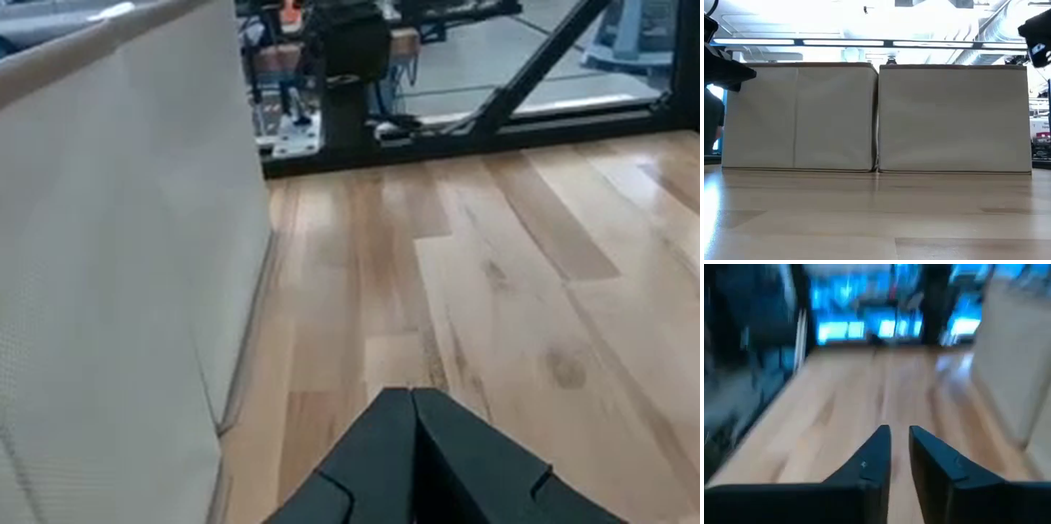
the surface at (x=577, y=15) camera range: 27.7 inches.
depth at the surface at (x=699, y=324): 15.6 inches.
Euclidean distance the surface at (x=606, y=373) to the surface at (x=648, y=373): 0.9 inches.
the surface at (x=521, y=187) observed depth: 25.0 inches.
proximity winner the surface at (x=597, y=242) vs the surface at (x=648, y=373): The surface at (x=648, y=373).
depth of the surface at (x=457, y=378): 14.9 inches.
